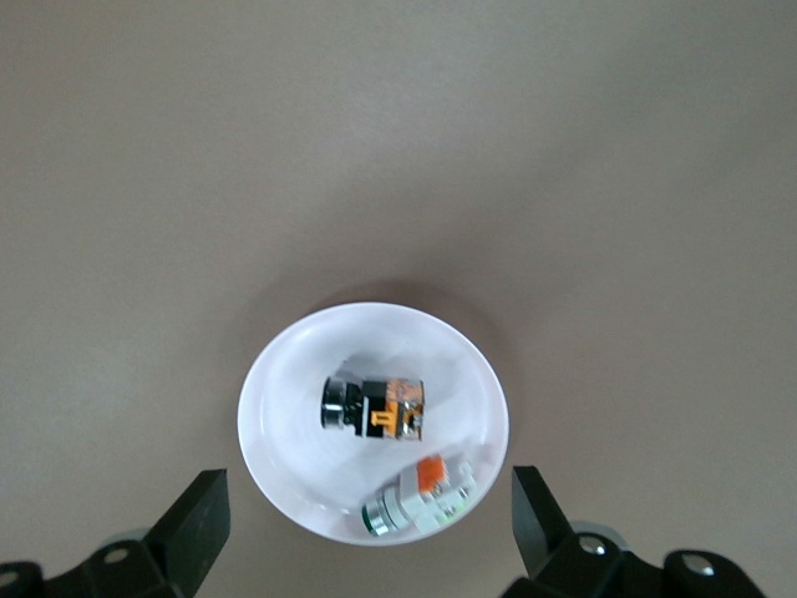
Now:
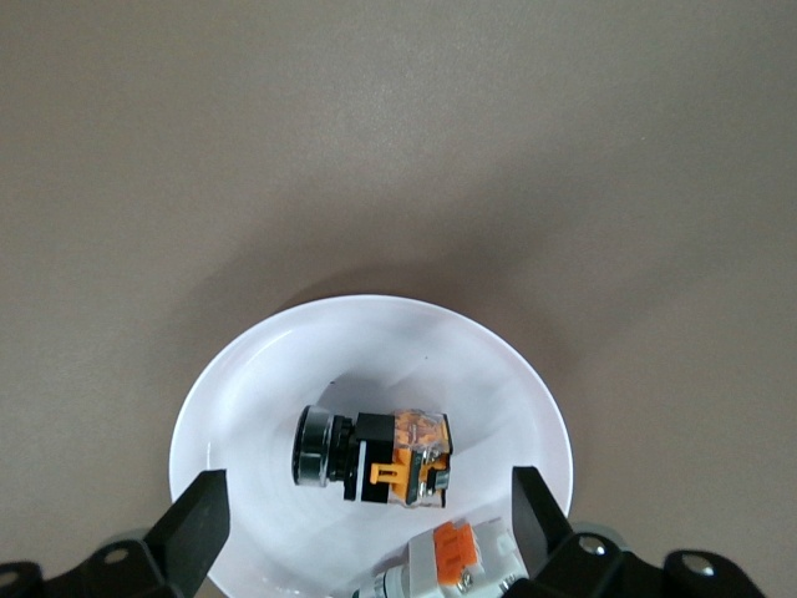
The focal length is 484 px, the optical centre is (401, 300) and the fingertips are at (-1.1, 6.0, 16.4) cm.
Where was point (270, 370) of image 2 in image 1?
[303, 354]
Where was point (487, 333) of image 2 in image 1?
[448, 326]
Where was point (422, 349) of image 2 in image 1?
[405, 337]
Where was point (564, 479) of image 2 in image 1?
[504, 424]
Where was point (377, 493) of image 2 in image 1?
[376, 431]
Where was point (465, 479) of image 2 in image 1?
[437, 424]
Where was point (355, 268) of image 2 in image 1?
[359, 284]
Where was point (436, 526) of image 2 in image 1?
[418, 460]
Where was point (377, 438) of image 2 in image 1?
[375, 395]
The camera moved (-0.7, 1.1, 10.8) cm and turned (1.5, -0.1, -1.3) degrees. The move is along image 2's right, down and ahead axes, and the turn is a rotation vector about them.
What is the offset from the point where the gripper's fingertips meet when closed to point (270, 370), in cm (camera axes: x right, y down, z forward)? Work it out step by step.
Match in image 1: (303, 354)
Lens distortion: small
With the camera's turn undone = (303, 354) rotated by (-1.5, 0.1, 1.3) degrees = (302, 365)
Parallax in x = 302 - 270 = 32 px
Pixels from centre = 302 - 401 = -99 px
Depth = (focal length * move right - pixels from centre * move ahead) / parallax = (484 * (-0.7) - (-99) * 10.8) / 32 = (-338.8 - (-1069.2)) / 32 = 730.4 / 32 = 22.8 cm
Right of the camera = (x - centre x) * depth / focal length = (270 - 401) * 22.8 / 484 = -6.2 cm
Down from the camera = (y - centre y) * depth / focal length = (370 - 300) * 22.8 / 484 = 3.3 cm
From the fingertips = (right, down, depth) - fingertips = (-6.2, 3.3, 22.8) - (-1.1, 6.0, 16.4) = (-5.1, -2.7, 6.4) cm
Would the fingertips close on that exact spot? no
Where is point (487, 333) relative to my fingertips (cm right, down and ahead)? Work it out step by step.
Match in image 1: (448, 326)
Lens distortion: small
With the camera's turn undone = (448, 326) rotated by (-1.5, 0.1, 1.3) degrees = (448, 340)
Parallax in x = 448 - 487 = -39 px
Pixels from centre = 448 - 401 = 47 px
Depth = (focal length * move right - pixels from centre * move ahead) / parallax = (484 * (-0.7) - 47 * 10.8) / (-39) = (-338.8 - 507.6) / (-39) = -846.4 / (-39) = 21.7 cm
Right of the camera = (x - centre x) * depth / focal length = (487 - 401) * 21.7 / 484 = 3.9 cm
Down from the camera = (y - centre y) * depth / focal length = (333 - 300) * 21.7 / 484 = 1.5 cm
From the fingertips = (right, down, depth) - fingertips = (3.9, 1.5, 21.7) - (-1.1, 6.0, 16.4) = (5.0, -4.5, 5.3) cm
Would the fingertips close on that exact spot? no
